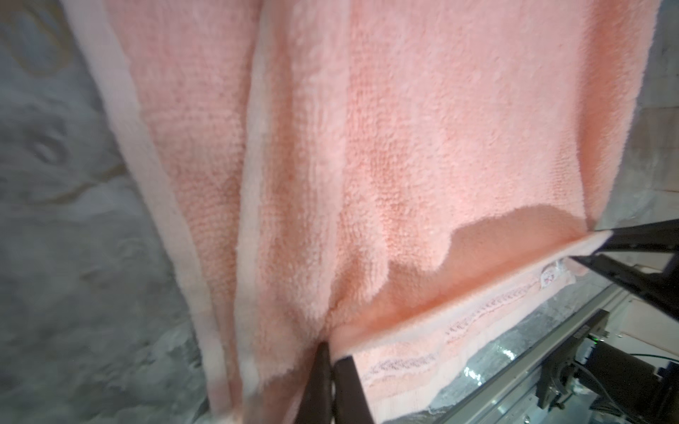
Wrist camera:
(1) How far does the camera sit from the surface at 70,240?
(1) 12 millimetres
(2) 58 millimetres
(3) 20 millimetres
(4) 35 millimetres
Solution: 2
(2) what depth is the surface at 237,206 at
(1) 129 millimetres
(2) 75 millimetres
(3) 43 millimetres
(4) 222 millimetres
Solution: 2
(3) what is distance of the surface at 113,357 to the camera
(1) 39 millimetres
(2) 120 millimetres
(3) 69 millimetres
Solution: 3
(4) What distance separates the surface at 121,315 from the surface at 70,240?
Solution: 23 millimetres
